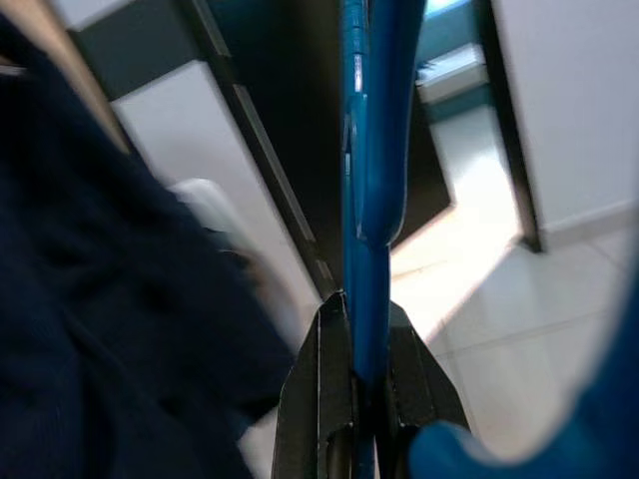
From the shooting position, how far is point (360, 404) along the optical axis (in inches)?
2.80

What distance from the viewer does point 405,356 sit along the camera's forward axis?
0.247ft

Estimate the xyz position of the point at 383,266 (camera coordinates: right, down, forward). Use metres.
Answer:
(0.010, 0.005, 0.064)

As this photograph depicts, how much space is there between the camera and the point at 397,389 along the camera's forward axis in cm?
6.9

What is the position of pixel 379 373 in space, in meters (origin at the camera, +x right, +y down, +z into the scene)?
(0.011, 0.025, 0.071)

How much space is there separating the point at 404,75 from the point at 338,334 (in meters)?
0.049

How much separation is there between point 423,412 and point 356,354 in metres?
0.014

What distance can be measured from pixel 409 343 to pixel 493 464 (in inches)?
0.92

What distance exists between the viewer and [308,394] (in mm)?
70

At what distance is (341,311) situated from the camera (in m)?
0.087

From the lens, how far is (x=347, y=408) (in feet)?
0.217

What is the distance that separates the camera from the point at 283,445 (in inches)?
2.52

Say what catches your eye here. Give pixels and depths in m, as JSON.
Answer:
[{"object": "blue bar", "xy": [366, 150], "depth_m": 0.059}]

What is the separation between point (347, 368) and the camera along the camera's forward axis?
2.87 inches
